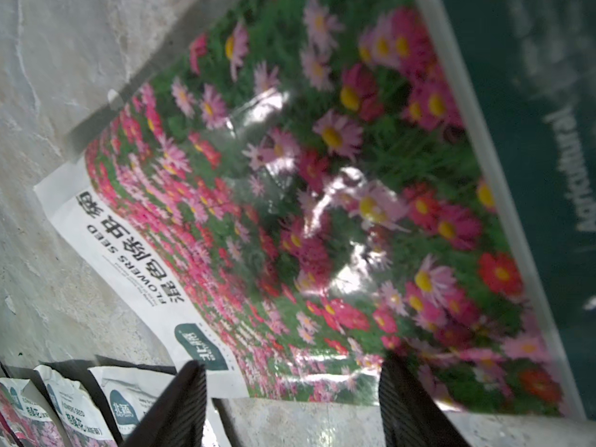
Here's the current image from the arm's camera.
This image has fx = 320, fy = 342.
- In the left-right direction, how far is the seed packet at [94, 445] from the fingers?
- About 143 mm left.
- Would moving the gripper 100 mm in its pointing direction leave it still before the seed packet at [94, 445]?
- No
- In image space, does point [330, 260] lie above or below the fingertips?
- In the picture, point [330, 260] is above the fingertips.
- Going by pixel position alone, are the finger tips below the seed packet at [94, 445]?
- No.
